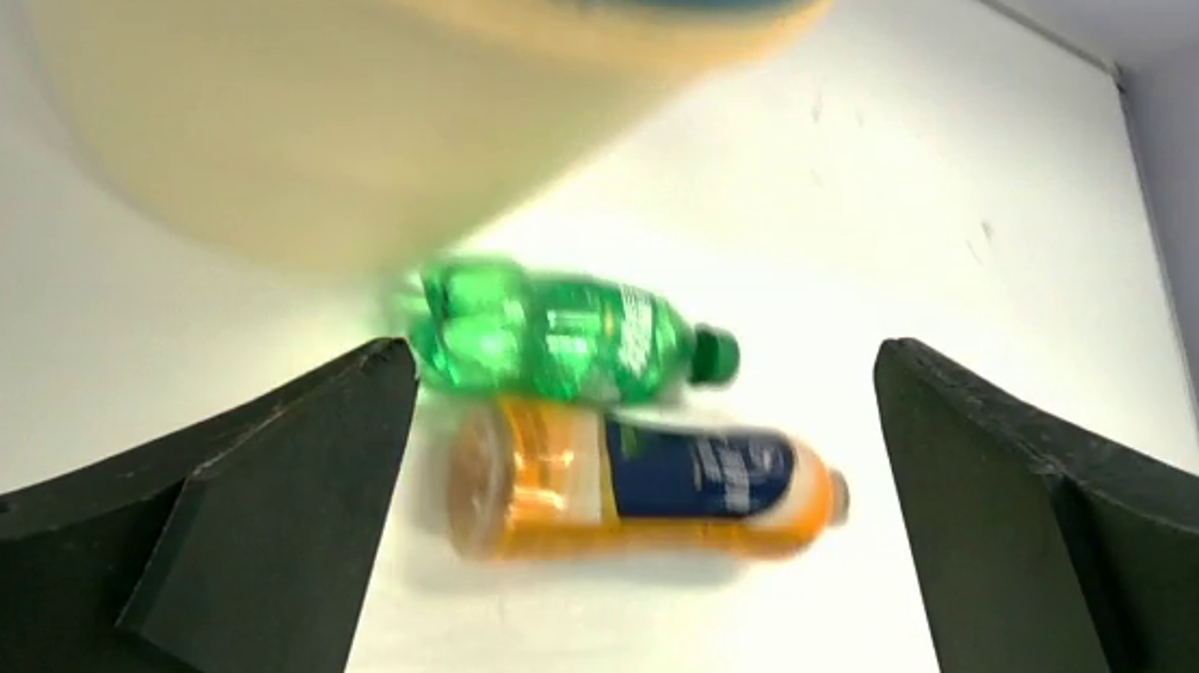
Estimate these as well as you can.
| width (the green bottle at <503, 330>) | 5.4cm |
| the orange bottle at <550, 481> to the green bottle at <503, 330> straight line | 6.5cm |
